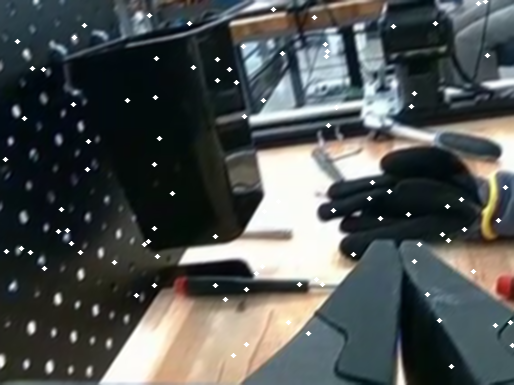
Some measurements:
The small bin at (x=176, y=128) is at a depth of thirty-six centimetres.
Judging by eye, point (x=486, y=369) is six centimetres from the camera.
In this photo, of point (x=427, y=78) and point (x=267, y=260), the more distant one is point (x=427, y=78).
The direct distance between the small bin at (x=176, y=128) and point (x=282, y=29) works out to one hundred seventy-eight centimetres.
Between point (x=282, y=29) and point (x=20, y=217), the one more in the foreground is point (x=20, y=217).
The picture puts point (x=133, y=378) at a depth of forty centimetres.
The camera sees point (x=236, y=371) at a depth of thirty-eight centimetres.
